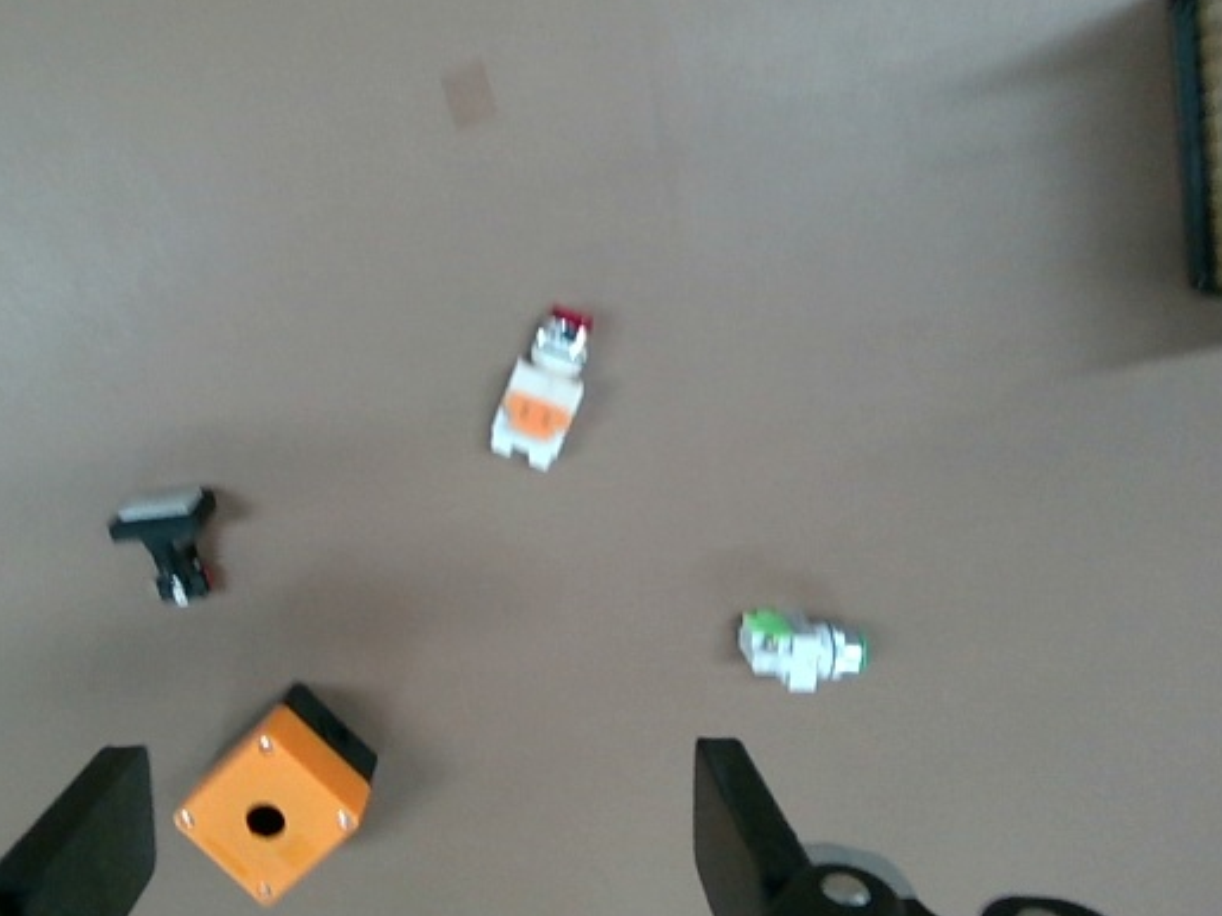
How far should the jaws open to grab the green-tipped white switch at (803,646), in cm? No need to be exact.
4
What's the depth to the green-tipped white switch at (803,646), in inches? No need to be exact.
19
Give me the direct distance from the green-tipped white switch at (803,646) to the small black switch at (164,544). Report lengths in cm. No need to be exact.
35
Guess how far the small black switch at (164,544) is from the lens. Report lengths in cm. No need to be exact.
50
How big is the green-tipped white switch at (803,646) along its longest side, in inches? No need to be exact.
3
